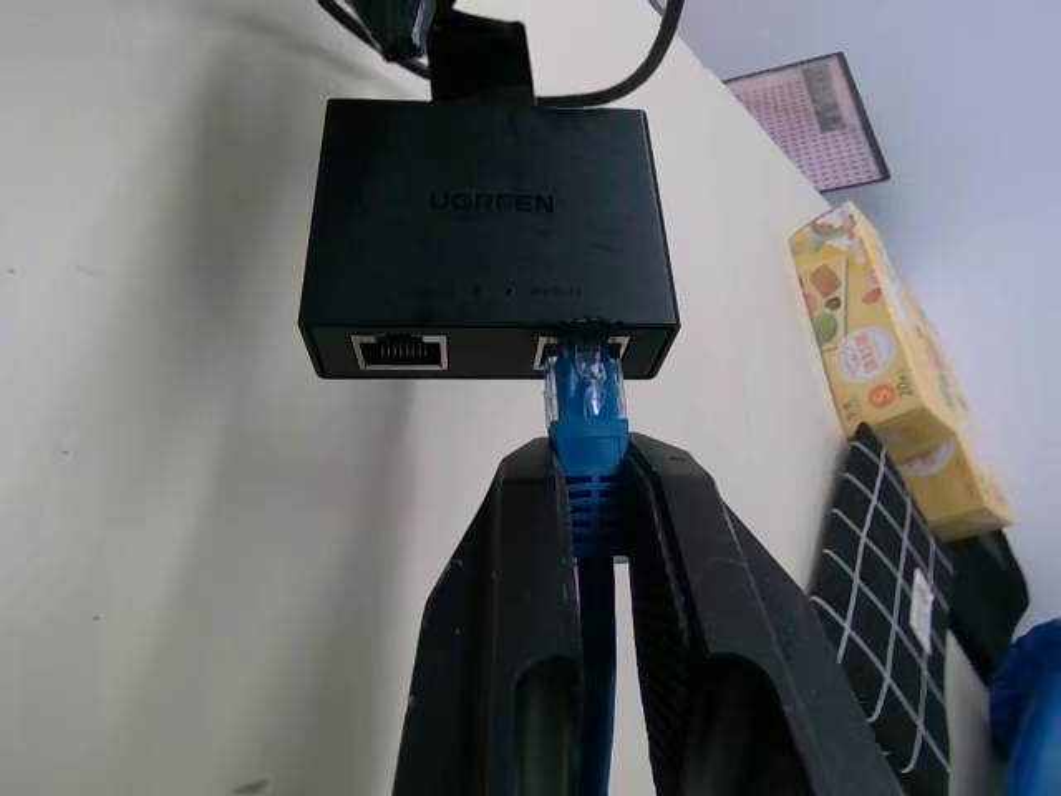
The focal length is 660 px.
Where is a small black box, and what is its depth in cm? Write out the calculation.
Pixel: (486, 231)
Edges: (309, 239), (665, 239)
Apparent size = 665 − 309 = 356 px
Physical size ≈ 6.0 cm
Distance = focal length × physical size / apparent size = 660 × 6.0 / 356 = 11.1 cm
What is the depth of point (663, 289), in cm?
10.8
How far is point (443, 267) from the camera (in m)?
0.106
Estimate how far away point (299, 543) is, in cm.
17.1
